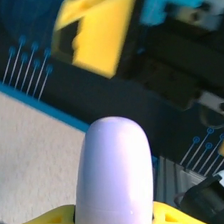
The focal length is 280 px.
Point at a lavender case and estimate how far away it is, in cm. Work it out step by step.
Pixel: (114, 199)
Endpoints: (76, 199), (152, 202)
Size in the image = sqrt((152 - 76)^2 + (202 - 199)^2) = 76 px
Actual size: about 1.9 cm
Distance = focal length * actual size / size in the image = 280 * 1.9 / 76 = 7.0 cm
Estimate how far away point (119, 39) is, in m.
0.177
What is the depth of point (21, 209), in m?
0.426
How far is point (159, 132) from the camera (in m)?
0.741
